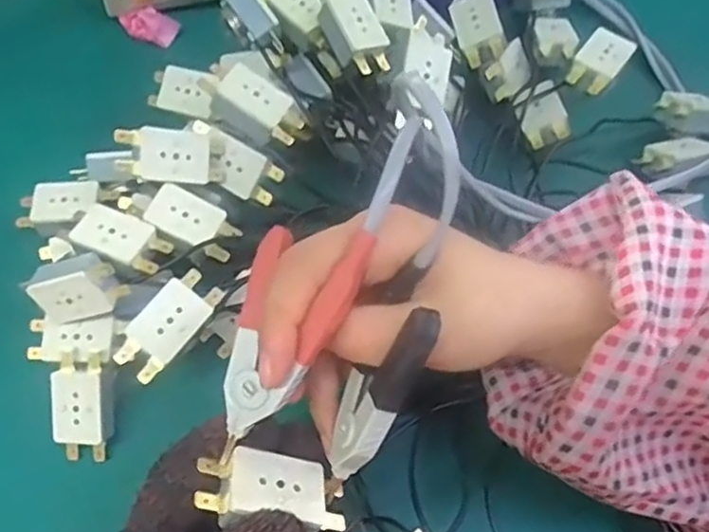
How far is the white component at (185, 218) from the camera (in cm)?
36.6
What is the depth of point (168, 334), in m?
0.336
